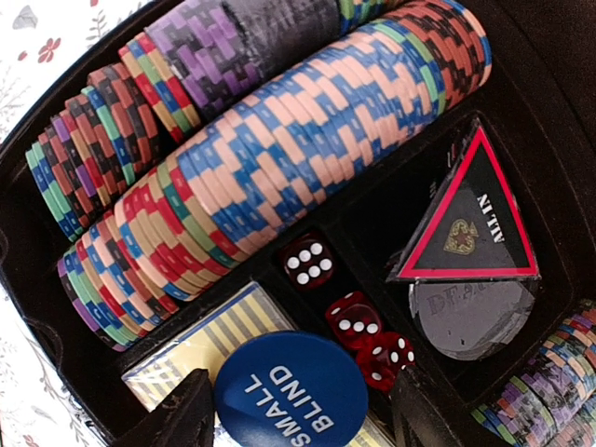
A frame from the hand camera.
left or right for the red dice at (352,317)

right

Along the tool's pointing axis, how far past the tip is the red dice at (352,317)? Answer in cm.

1.5

